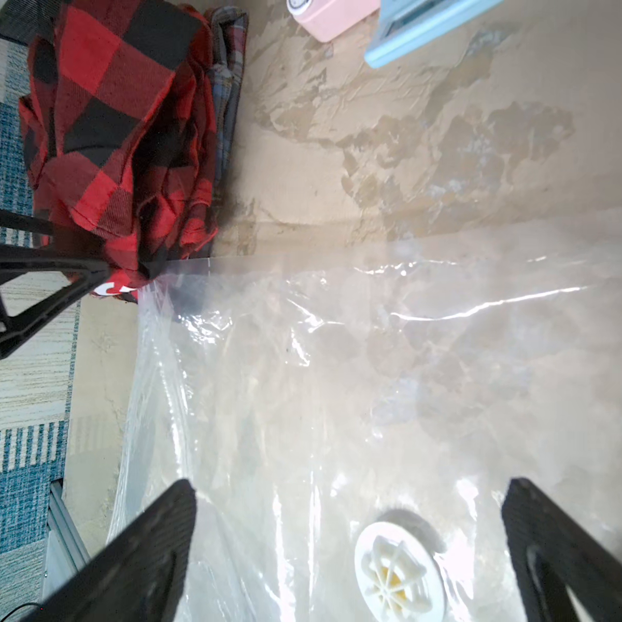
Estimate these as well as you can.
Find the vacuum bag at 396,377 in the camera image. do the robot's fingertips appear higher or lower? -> lower
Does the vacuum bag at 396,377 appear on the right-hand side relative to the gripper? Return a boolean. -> true
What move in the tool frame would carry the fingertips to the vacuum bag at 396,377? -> right: 0.026 m, down: 0.035 m, forward: 0.101 m
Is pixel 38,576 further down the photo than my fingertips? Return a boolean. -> true
